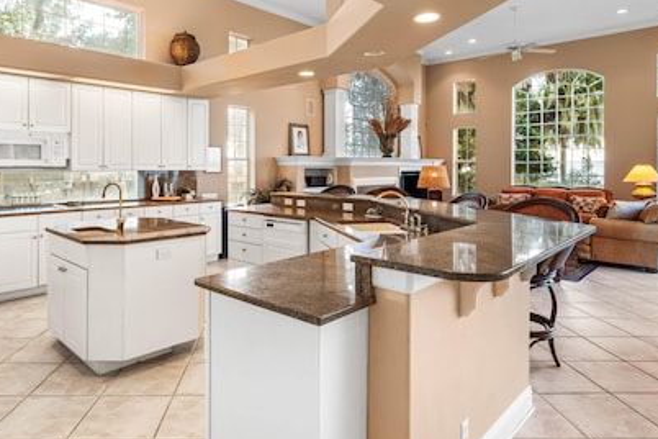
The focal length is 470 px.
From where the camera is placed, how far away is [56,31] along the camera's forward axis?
482cm

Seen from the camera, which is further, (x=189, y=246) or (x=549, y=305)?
(x=549, y=305)

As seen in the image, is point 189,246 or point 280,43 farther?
point 280,43

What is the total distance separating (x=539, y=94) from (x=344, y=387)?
34.4ft

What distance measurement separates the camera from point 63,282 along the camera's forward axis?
3129mm

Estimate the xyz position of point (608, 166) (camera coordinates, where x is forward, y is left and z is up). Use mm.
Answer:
(9842, -5407, 1093)

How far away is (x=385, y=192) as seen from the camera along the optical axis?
5500 mm

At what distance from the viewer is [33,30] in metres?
4.64

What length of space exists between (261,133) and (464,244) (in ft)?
18.9

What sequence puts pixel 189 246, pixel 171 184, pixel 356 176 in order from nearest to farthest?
pixel 189 246
pixel 171 184
pixel 356 176

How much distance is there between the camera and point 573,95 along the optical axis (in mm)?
10132

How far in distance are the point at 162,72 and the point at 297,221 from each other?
262 cm

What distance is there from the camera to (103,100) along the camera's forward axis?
5.04 meters

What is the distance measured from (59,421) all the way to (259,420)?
139cm

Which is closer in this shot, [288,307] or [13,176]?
[288,307]

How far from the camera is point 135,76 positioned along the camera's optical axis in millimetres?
5063

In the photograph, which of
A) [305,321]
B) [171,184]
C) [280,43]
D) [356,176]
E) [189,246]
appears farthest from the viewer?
[356,176]

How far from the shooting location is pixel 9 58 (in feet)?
13.2

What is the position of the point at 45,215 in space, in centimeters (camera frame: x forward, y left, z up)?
(442, 285, 4)

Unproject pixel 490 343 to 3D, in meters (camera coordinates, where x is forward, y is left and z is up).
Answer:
(2.29, -0.72, -0.55)

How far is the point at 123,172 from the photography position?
5648mm

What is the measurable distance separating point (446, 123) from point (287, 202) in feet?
24.4

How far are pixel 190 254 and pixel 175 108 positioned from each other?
319 cm
